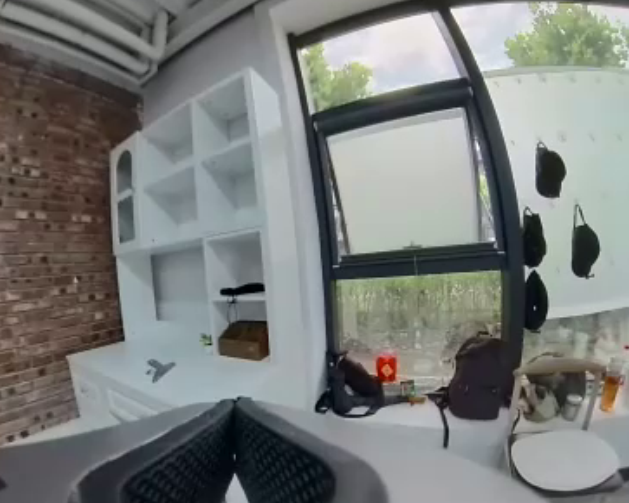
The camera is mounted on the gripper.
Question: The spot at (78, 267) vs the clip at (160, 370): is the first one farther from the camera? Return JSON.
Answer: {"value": true}

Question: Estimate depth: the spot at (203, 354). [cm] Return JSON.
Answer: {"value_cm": 96.9}

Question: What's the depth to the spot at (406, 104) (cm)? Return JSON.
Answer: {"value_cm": 131.6}

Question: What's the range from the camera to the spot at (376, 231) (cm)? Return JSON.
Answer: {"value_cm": 147.2}

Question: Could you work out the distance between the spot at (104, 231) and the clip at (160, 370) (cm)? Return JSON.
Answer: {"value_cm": 101.0}

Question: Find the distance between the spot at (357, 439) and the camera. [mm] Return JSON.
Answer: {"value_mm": 77}

